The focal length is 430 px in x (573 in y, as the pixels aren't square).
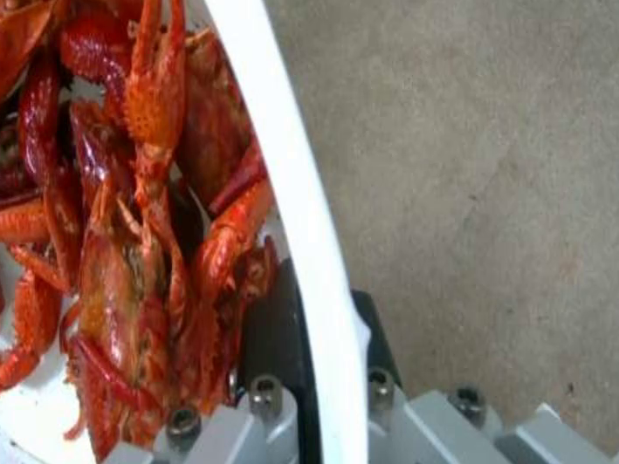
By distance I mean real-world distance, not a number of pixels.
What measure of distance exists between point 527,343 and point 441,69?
14.02 inches

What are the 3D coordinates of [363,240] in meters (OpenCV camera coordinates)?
(0.089, 0.011, 0.732)

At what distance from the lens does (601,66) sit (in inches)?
25.56

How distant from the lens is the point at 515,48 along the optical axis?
65.9cm

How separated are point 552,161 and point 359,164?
28.2cm

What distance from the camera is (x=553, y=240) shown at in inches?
27.28

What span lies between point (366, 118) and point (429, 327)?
11.12 inches

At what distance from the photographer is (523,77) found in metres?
0.664

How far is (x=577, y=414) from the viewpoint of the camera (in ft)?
2.382

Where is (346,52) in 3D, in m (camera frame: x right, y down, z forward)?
(0.056, -0.212, 0.691)

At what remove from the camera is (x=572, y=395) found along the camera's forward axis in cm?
72.6

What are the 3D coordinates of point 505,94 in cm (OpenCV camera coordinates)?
(28.7, -15.2, 67.0)

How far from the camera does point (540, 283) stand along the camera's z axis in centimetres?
70.4

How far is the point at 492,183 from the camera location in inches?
27.19

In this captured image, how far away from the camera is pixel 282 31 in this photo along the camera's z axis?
2.292 ft

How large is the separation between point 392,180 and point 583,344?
0.355 m

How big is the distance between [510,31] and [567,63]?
0.085 m

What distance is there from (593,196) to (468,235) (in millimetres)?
176
